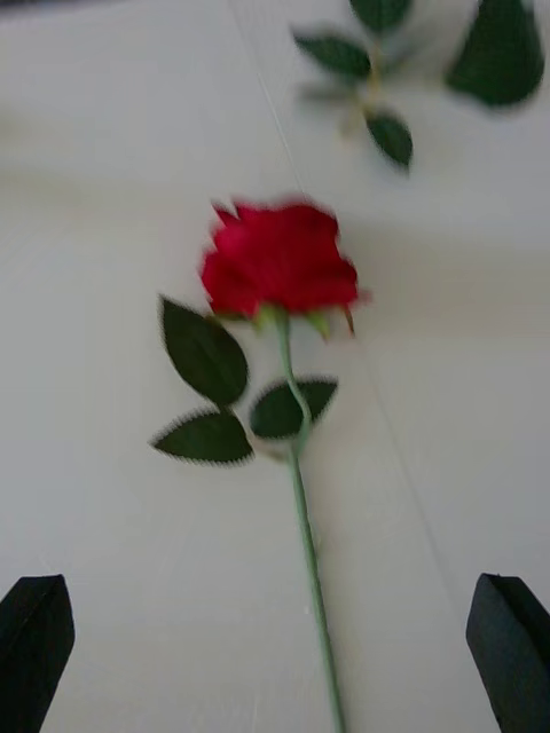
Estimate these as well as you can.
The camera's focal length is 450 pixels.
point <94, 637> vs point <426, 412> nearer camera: point <94, 637>
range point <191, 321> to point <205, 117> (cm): 13.3
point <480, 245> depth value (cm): 30.9
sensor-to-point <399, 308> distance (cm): 29.5
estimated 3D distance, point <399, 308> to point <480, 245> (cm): 7.7
